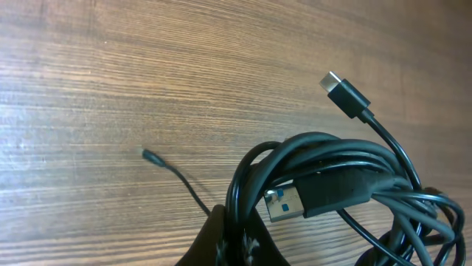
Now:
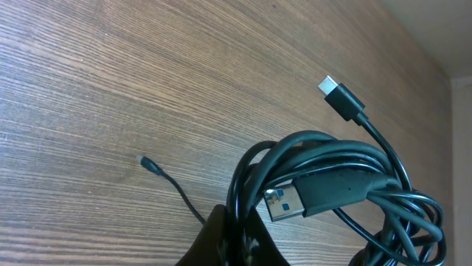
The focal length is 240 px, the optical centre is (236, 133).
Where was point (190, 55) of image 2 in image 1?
[191, 40]
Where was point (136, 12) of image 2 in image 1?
[128, 12]
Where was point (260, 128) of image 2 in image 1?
[282, 97]
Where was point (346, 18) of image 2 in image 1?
out of view
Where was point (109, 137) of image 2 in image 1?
[133, 139]
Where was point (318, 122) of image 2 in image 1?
[344, 75]
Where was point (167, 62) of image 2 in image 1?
[170, 53]
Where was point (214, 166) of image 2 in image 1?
[243, 145]
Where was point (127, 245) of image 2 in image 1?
[176, 237]
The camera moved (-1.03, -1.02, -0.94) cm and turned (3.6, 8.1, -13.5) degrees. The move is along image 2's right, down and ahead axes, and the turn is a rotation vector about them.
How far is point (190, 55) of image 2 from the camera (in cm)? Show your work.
In image 1: (191, 40)
Lens distortion: small
Corrected for the turn = (191, 40) rotated by (-3.6, -8.1, 13.5) degrees = (178, 42)
Shift in y = 42 - 55 = -13 px
Pixels from centre = 42 - 133 = -91 px
Depth = (focal length * move down - pixels from centre * move ahead) / shift = (240 * (-1.02) - (-91) * (-0.94)) / (-13) = (-244.8 - 85.54) / (-13) = -330.34 / (-13) = 25.4 cm
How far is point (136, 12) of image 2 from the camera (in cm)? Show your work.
In image 1: (128, 12)
Lens distortion: small
Corrected for the turn = (128, 12) rotated by (-3.6, -8.1, 13.5) degrees = (121, -3)
Shift in x = 121 - 136 = -15 px
Pixels from centre = 121 - 236 = -115 px
Depth = (focal length * move right - pixels from centre * move ahead) / shift = (240 * (-1.03) - (-115) * (-0.94)) / (-15) = (-247.2 - 108.1) / (-15) = -355.3 / (-15) = 23.7 cm
